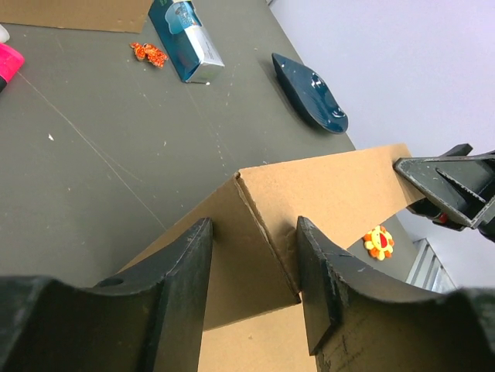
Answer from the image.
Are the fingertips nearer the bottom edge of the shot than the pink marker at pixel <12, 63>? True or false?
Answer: True.
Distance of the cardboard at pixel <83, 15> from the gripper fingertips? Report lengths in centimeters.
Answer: The fingertips are 32.6 cm from the cardboard at pixel <83, 15>.
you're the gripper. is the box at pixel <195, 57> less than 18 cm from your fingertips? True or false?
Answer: False.
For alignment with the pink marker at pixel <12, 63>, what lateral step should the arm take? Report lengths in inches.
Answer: That's 8.2 in to the left.
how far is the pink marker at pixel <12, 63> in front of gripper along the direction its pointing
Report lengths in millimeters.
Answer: Roughly 164 mm.
